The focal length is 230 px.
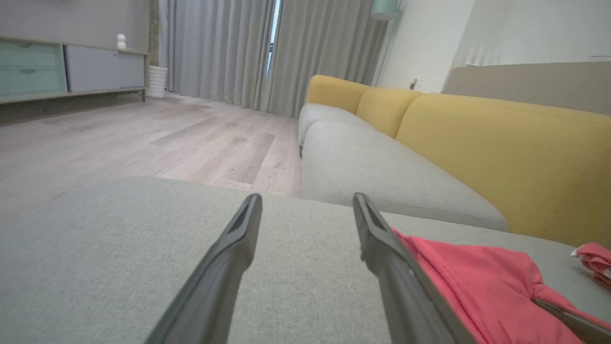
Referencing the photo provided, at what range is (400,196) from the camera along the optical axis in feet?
2.017

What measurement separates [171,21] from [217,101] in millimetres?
1170

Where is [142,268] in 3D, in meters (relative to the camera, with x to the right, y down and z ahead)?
(-0.152, 0.081, 0.213)

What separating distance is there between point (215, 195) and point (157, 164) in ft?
3.549

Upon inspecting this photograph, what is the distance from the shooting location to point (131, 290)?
19.0 centimetres

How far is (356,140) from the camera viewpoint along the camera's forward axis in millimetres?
1053

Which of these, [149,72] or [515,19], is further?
[149,72]

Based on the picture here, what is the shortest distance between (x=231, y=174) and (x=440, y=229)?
1116 mm

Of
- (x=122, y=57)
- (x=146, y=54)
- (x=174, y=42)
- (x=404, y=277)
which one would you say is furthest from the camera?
(x=174, y=42)

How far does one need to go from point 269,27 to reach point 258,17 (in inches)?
7.26

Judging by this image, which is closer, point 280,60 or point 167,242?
point 167,242

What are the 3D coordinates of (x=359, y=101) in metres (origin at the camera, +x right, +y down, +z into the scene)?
(0.619, -0.928, 2.665)

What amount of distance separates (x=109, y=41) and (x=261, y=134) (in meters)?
1.783

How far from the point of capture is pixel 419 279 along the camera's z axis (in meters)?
0.063

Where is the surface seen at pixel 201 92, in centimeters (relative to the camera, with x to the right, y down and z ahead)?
(-154.4, -133.2, 343.7)

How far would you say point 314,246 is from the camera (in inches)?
11.35

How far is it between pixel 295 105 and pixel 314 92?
0.900 m

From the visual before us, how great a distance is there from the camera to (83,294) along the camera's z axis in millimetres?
179

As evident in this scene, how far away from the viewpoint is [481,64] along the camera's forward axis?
159.9 centimetres

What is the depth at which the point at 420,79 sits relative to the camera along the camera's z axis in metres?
2.053

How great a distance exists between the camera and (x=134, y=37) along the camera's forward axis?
2521 millimetres

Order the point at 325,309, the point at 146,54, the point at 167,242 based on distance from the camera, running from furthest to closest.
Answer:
1. the point at 146,54
2. the point at 167,242
3. the point at 325,309

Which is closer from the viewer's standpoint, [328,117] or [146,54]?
[328,117]
